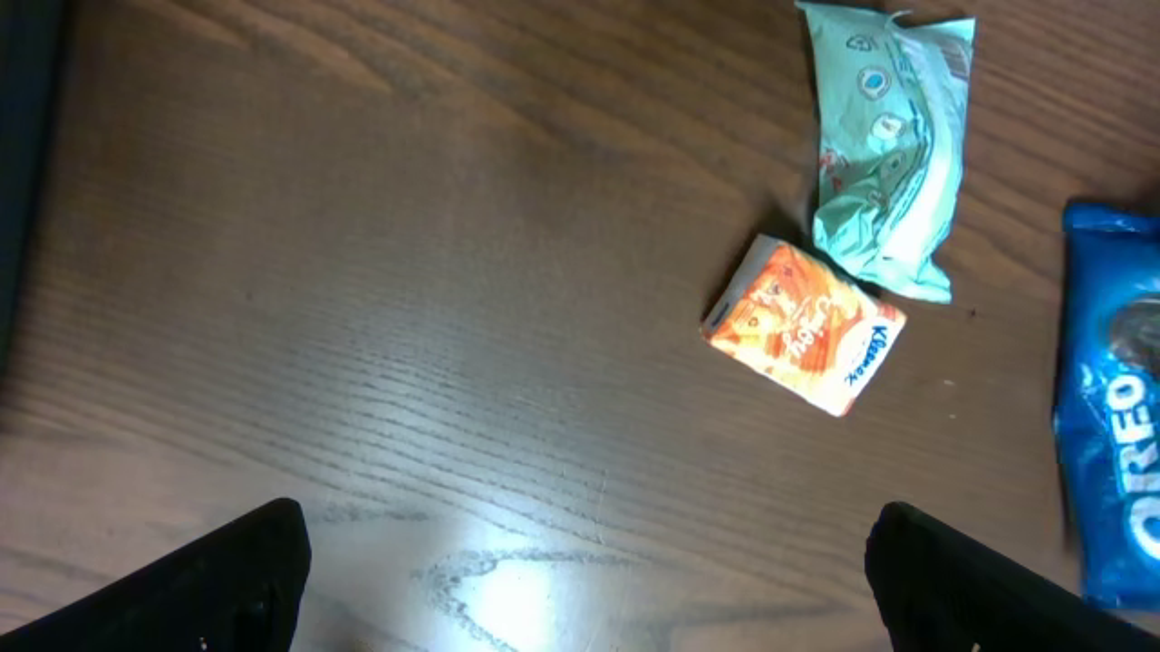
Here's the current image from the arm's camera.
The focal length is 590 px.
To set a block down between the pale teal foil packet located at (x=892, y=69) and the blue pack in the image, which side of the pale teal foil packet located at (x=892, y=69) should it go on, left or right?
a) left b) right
b
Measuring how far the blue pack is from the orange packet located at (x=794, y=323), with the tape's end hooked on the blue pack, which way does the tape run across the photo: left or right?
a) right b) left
b
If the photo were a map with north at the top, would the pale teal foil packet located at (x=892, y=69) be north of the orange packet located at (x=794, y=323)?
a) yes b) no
a
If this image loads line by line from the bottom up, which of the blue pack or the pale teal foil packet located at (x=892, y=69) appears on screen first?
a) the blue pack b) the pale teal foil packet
a
